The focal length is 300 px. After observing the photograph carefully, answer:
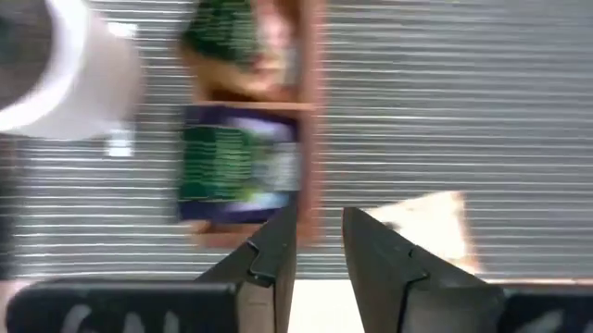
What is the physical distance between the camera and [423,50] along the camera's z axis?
22.9cm

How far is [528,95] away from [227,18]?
228 mm

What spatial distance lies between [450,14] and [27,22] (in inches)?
10.76

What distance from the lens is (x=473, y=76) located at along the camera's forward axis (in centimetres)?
22.9

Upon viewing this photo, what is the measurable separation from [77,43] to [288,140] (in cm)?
12.4

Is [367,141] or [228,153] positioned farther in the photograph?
[367,141]

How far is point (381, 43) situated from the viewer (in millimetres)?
228

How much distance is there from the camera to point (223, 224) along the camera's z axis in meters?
0.171

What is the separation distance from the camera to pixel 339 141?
0.747 feet

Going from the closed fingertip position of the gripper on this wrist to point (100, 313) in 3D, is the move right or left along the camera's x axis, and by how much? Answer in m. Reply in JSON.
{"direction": "left", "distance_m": 0.032}

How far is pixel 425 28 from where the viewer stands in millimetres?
229

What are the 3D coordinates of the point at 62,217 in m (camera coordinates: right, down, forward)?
(-0.179, 0.037, 0.224)

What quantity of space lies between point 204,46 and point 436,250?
0.208m

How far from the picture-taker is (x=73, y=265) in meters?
0.224

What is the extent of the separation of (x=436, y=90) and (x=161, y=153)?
0.705 feet

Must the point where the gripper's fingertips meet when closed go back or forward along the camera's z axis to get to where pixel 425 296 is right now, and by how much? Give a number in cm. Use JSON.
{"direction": "back", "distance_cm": 5.7}

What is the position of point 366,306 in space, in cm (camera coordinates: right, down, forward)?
(1.8, 3.7, 8.0)

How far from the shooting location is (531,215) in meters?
0.229

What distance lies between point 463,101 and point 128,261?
0.283m

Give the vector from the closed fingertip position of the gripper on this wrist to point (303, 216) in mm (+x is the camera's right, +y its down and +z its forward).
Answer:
(-7, 10, 73)

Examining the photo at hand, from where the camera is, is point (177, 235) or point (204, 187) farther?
point (177, 235)

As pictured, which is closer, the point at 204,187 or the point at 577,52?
the point at 204,187

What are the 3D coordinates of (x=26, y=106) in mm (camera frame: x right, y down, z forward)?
(-141, -32, 153)

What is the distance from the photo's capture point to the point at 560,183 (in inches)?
9.02

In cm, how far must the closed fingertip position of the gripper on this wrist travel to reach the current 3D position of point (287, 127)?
9.3
